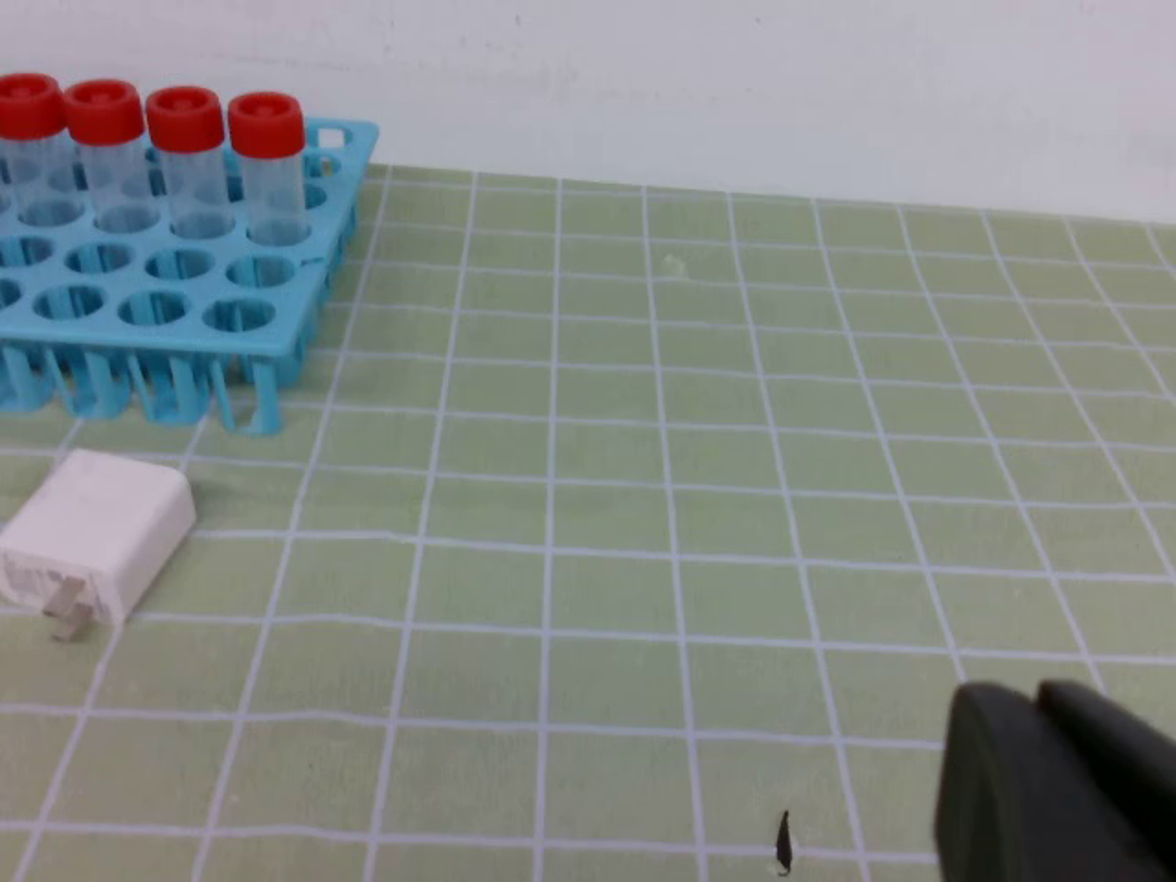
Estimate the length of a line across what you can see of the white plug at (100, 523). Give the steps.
Actual size ≈ 6.3 cm
Opposite edges: (37, 610), (145, 462)
Apparent size = √((145 - 37)² + (610 - 462)²) = 183 px
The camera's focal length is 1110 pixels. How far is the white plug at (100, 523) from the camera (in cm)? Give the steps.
Distance from the camera = focal length · actual size / apparent size = 1110 · 6.3 / 183 = 38.2 cm
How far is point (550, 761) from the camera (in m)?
0.359
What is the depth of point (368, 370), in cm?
50.8
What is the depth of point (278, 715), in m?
0.364
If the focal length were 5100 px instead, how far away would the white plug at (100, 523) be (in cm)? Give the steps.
Distance from the camera = focal length · actual size / apparent size = 5100 · 6.3 / 183 = 175.6 cm
